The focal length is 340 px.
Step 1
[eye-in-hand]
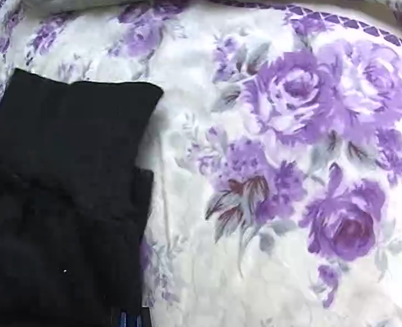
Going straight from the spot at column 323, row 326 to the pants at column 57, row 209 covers 101 mm.
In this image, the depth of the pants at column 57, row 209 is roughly 122 mm.
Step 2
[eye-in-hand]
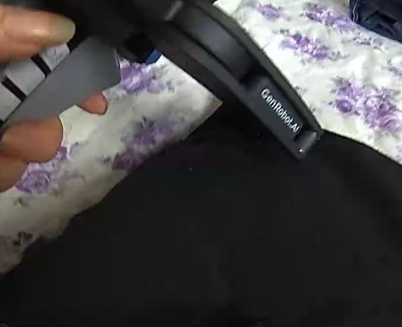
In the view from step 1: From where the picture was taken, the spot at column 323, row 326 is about 70 mm away.
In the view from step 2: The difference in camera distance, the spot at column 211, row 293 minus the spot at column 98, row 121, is -96 mm.
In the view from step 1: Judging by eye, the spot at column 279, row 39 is 98 mm from the camera.
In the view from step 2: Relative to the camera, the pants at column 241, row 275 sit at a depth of 131 mm.
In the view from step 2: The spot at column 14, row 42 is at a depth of 78 mm.
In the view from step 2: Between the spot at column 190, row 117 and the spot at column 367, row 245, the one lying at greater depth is the spot at column 190, row 117.
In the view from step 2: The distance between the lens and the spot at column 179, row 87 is 242 mm.
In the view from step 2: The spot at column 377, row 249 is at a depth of 144 mm.
